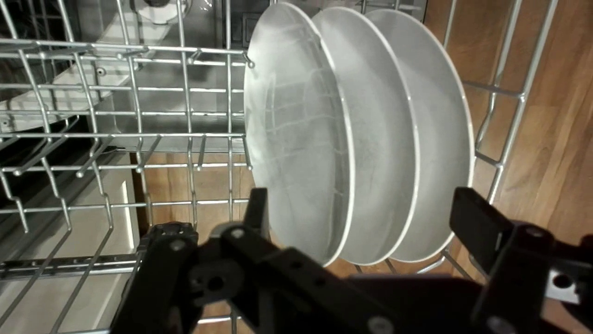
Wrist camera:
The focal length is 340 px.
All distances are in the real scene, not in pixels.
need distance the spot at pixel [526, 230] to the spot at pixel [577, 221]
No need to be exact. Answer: Looks like 61in.
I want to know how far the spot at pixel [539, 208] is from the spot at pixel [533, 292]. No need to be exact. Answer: About 57in.
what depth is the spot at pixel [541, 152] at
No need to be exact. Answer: 46in.
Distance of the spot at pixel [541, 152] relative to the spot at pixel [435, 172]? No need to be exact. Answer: It comes to 47in.
